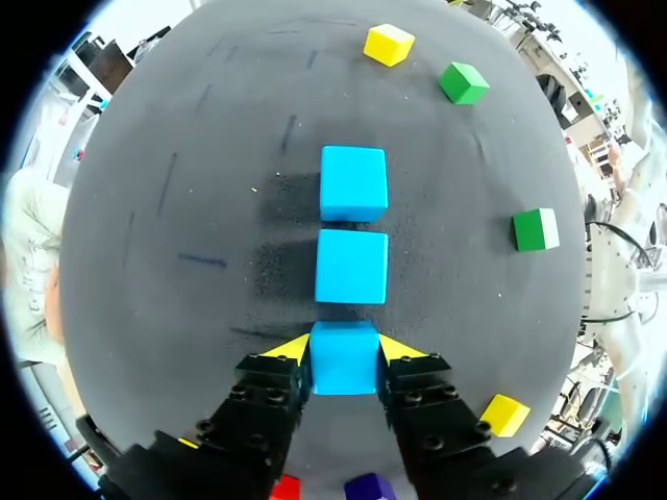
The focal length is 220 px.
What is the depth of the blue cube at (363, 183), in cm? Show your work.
Real size ≈ 3.0 cm
Opposite edges: (321, 183), (387, 183)
Apparent size = 387 - 321 = 66 px
Distance = focal length · real size / apparent size = 220 · 3.0 / 66 = 10.0 cm
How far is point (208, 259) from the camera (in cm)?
11.1
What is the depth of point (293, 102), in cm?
12.4
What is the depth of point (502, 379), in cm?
12.6
